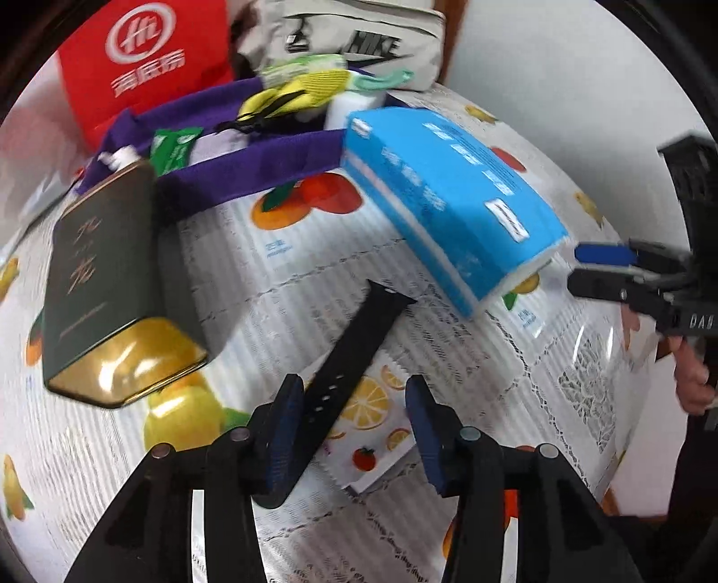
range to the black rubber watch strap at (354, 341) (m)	0.145
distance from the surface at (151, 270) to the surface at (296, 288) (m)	0.085
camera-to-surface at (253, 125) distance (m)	0.195
